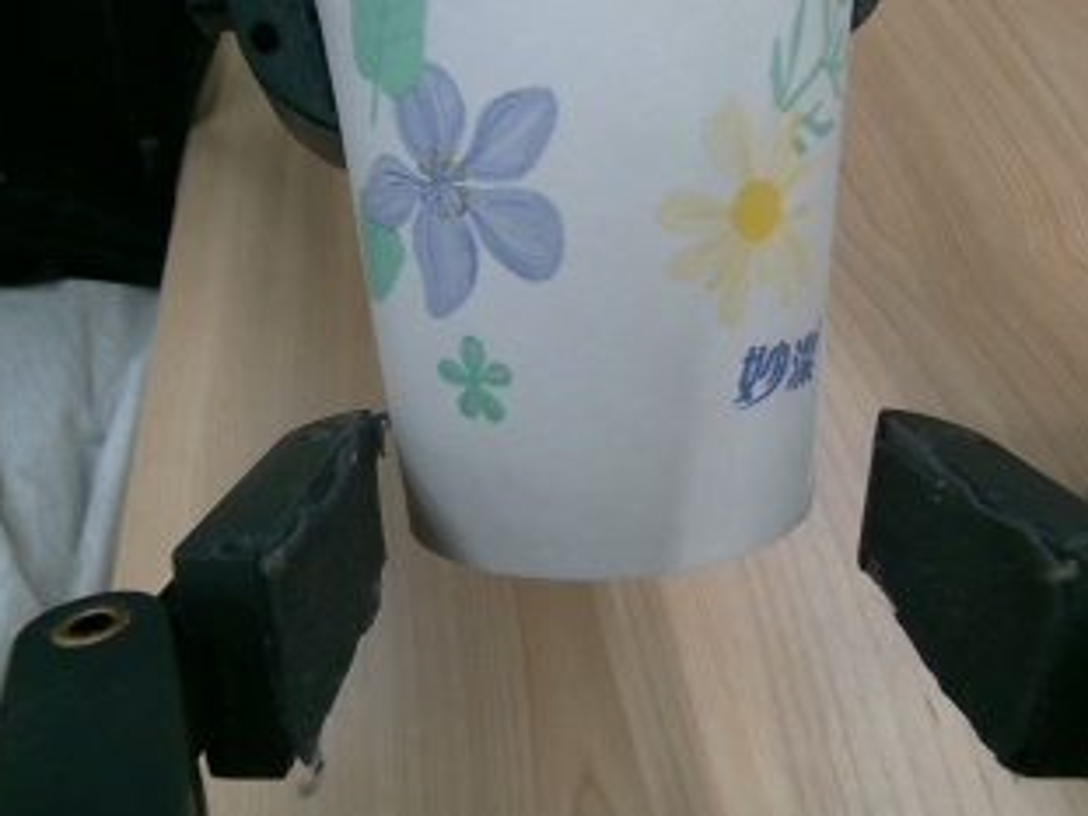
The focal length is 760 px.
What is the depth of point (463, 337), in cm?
8.0
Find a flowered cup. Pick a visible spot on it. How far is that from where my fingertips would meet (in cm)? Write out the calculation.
Where the fingertips would meet: pixel (621, 463), depth ≈ 11.2 cm
Flowered cup: pixel (592, 141), depth ≈ 7.1 cm
Forward = object depth - fingertip depth = 7.1 - 11.2 = -4.1 cm
Right of the fingertips ≈ -0.6 cm
Down from the fingertips ≈ -3.3 cm
Straight-line distance = √(forward² + right² + down²) = √((-4.1)² + (-0.6)² + (-3.3)²) = 5.3 cm
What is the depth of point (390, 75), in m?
0.074
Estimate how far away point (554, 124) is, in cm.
7.1
